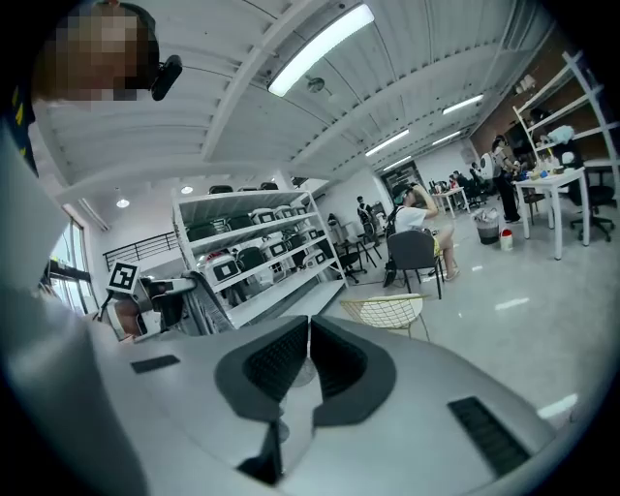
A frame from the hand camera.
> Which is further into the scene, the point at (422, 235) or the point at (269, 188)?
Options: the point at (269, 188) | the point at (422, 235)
the point at (269, 188)
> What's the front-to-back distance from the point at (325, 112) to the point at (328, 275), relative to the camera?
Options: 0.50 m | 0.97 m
0.97 m
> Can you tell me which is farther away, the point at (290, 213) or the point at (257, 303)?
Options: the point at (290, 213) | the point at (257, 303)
the point at (290, 213)
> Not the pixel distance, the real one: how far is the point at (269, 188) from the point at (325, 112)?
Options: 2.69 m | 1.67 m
1.67 m
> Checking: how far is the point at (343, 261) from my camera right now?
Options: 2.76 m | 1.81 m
2.76 m
